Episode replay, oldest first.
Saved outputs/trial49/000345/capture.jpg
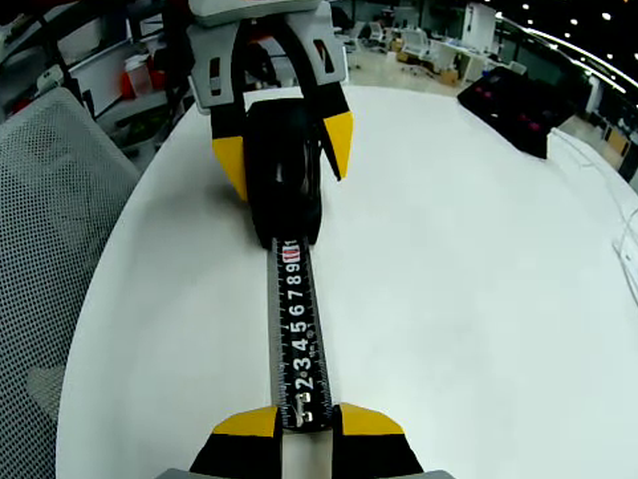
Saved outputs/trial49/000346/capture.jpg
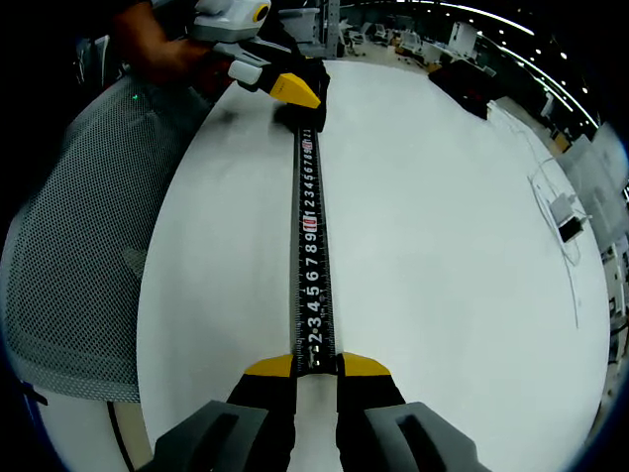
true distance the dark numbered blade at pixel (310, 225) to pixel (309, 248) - 1.9 cm
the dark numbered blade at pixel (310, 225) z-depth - 15.4 cm
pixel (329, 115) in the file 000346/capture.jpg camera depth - 24.2 cm
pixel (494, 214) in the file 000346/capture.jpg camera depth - 17.4 cm
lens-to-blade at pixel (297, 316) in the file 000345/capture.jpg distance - 14.3 cm
